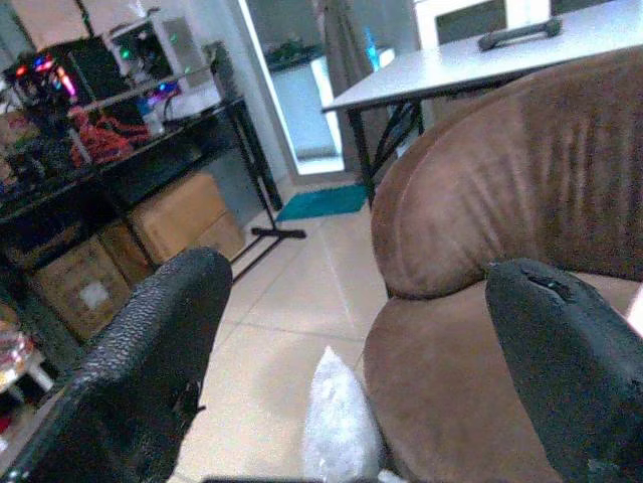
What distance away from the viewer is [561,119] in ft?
2.401

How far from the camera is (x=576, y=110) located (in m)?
0.718

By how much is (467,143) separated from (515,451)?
52.7 centimetres

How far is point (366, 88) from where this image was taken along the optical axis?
3.836 feet

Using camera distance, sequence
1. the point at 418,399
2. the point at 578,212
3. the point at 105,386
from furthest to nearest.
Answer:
1. the point at 578,212
2. the point at 418,399
3. the point at 105,386

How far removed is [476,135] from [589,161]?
19.4 centimetres

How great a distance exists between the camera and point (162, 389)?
2.61 inches

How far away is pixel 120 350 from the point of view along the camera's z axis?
61 mm

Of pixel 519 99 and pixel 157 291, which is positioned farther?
pixel 519 99

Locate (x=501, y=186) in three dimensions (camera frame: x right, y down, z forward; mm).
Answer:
(329, -105, 782)

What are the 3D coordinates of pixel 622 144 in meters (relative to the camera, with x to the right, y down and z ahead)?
(0.482, -0.160, 0.676)

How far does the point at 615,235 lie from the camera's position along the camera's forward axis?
0.710 m

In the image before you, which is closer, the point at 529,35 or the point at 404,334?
the point at 404,334

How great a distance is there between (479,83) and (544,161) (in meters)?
0.255

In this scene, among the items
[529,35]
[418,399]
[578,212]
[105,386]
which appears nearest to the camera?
[105,386]

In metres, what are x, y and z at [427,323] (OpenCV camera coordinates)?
(0.183, 0.149, 0.759)

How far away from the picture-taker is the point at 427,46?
1511mm

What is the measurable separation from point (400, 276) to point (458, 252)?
12.2cm

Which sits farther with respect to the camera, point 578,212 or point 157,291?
point 578,212

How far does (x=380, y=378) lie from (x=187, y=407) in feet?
2.219

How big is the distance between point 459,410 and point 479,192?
0.401 meters

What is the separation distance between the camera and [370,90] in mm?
1124

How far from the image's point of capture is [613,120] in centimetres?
68.2
